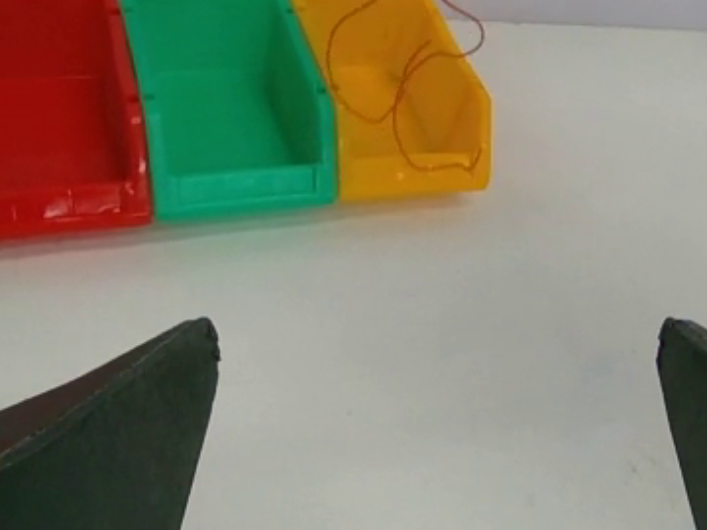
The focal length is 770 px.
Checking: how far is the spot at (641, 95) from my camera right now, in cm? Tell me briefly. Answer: 72.9 cm or so.
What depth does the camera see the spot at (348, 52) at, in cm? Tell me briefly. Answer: The depth is 65.5 cm.
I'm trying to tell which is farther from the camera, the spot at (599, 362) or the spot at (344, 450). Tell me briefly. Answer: The spot at (599, 362).
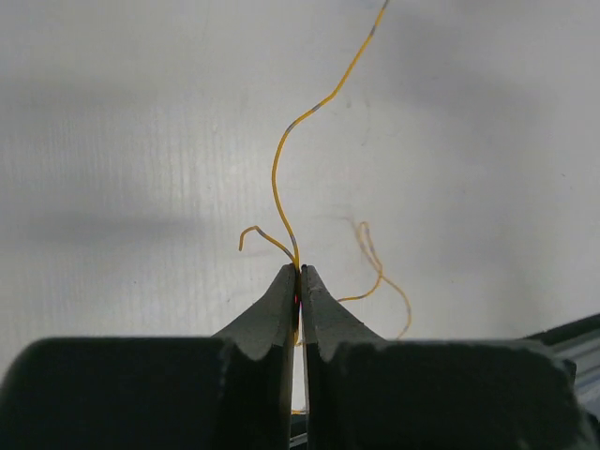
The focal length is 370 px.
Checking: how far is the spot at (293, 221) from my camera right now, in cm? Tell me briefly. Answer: 25.9 cm or so.
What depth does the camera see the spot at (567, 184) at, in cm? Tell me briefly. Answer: The depth is 40.1 cm.
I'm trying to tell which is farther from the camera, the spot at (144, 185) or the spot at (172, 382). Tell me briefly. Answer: The spot at (144, 185).
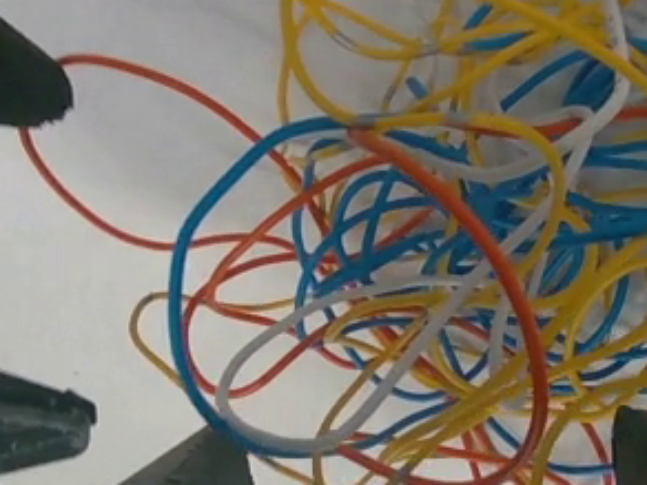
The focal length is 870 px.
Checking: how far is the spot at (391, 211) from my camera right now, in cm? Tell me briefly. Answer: 18.5 cm or so.
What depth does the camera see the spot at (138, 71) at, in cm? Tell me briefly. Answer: The depth is 22.2 cm.
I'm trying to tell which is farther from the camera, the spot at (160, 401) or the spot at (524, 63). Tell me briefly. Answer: The spot at (160, 401).
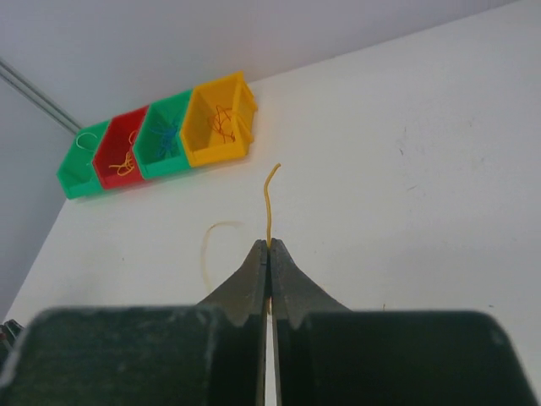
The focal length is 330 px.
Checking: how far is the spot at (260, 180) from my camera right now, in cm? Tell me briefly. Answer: 58.6 cm or so.
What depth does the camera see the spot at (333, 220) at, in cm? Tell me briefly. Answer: The depth is 48.3 cm.
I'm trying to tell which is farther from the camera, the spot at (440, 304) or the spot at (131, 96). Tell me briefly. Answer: The spot at (131, 96).
